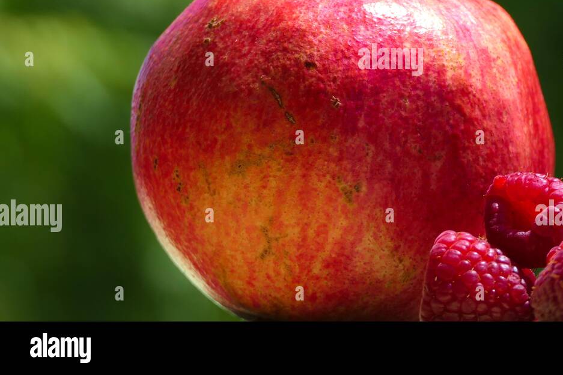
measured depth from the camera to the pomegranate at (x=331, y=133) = 10.5 inches.
